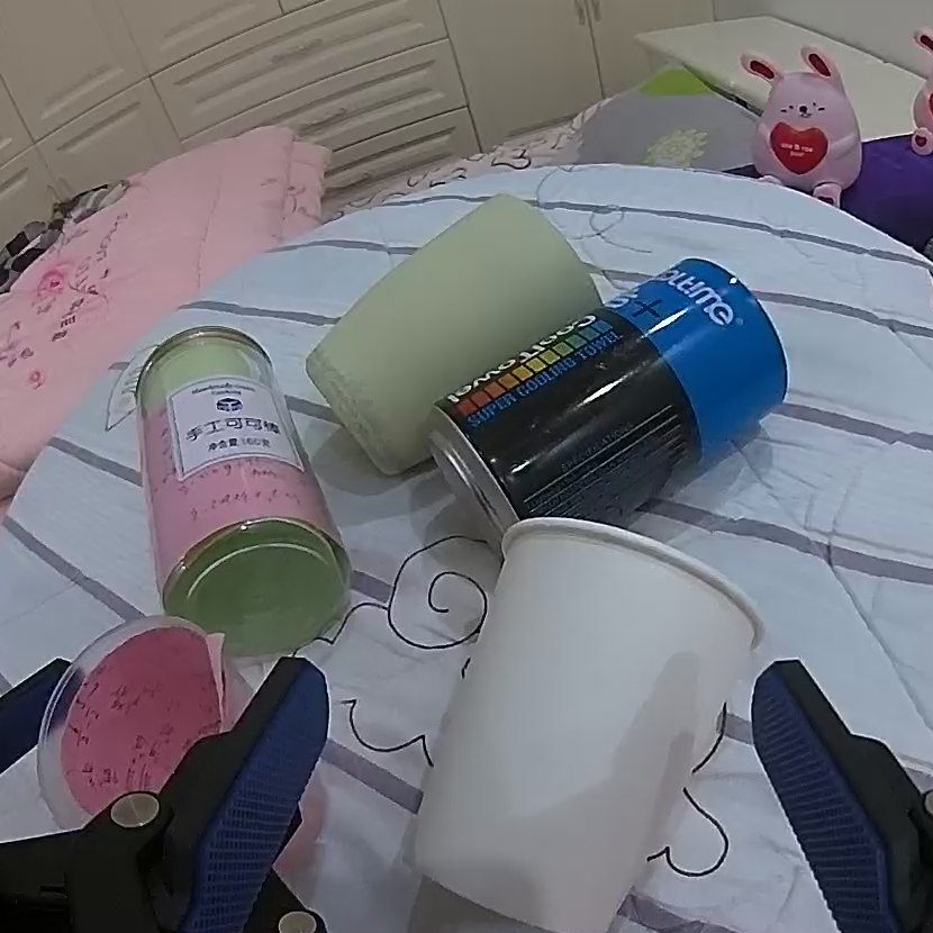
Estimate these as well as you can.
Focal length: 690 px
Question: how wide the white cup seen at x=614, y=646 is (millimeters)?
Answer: I'd estimate 57 millimeters.

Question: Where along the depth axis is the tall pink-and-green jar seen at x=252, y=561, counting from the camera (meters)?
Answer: I'd estimate 0.200 meters.

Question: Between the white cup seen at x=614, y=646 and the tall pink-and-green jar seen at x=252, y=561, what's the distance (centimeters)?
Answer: My estimate is 11.9 centimeters.

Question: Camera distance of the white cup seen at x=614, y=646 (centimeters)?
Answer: About 14.4 centimeters.

